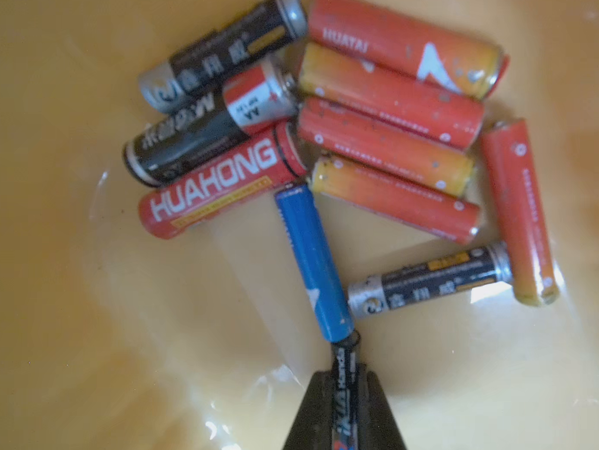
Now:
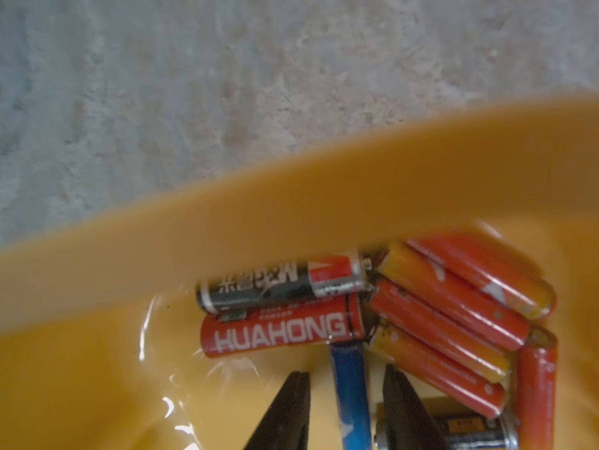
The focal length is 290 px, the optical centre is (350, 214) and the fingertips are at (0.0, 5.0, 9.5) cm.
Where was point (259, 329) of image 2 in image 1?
[191, 183]
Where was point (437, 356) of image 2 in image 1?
[391, 177]
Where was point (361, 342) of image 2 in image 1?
[304, 180]
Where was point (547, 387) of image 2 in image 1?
[524, 177]
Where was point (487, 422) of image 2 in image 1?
[471, 252]
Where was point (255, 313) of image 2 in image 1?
[187, 168]
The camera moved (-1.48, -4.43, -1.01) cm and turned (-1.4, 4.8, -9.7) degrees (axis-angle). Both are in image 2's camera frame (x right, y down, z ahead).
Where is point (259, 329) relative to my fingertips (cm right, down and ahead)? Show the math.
Same point in image 1: (191, 183)
Lens distortion: small
Without the rotation = (191, 183) rotated by (1.4, -4.8, 9.7) degrees = (166, 144)
Disparity in y = 144 - 329 = -185 px
Pixels from centre = 144 - 214 = -70 px
Depth = (focal length × move down - pixels from centre × move ahead) / disparity = (290 × (-4.43) - (-70) × (-1.01)) / (-185) = (-1284.7 - 70.7) / (-185) = -1355.4 / (-185) = 7.3 cm
Right of the camera ≈ -2.3 cm
Down from the camera ≈ 2.7 cm
Offset = (right, down, depth) - fingertips = (-2.3, 2.7, 7.3) - (0.0, 5.0, 9.5) = (-2.3, -2.3, -2.2) cm
Between the fingers? no
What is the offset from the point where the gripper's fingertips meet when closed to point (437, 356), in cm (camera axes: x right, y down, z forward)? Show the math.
Same point in image 1: (391, 177)
Lens distortion: small
Without the rotation = (391, 177) rotated by (1.4, -4.8, 9.7) degrees = (373, 176)
Disparity in y = 176 - 356 = -180 px
Pixels from centre = 176 - 214 = -38 px
Depth = (focal length × move down - pixels from centre × move ahead) / disparity = (290 × (-4.43) - (-38) × (-1.01)) / (-180) = (-1284.7 - 38.38) / (-180) = -1323.08 / (-180) = 7.4 cm
Right of the camera ≈ 2.2 cm
Down from the camera ≈ 3.3 cm
Offset = (right, down, depth) - fingertips = (2.2, 3.3, 7.4) - (0.0, 5.0, 9.5) = (2.2, -1.7, -2.1) cm
Between the fingers? no
